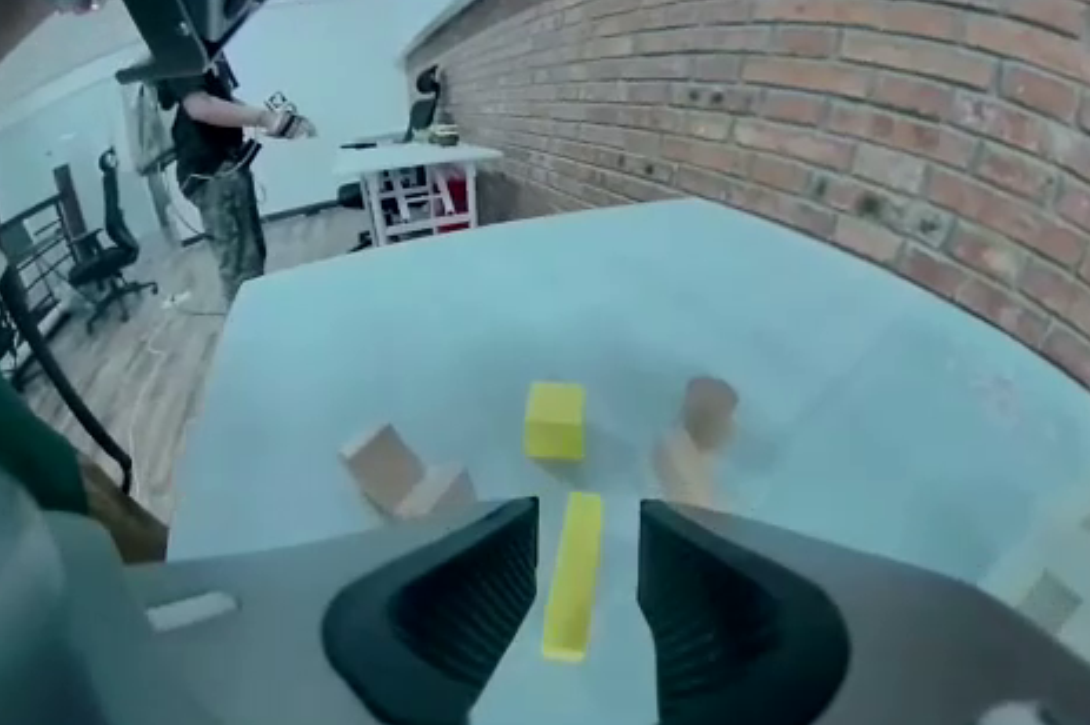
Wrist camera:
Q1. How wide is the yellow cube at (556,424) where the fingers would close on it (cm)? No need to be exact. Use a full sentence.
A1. The yellow cube at (556,424) measures 3 cm across.

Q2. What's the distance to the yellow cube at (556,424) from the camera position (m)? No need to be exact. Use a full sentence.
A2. The distance between the lens and the yellow cube at (556,424) is 0.18 m.

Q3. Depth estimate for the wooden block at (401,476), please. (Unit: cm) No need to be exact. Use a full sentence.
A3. The distance from the camera to the wooden block at (401,476) is 16 cm.

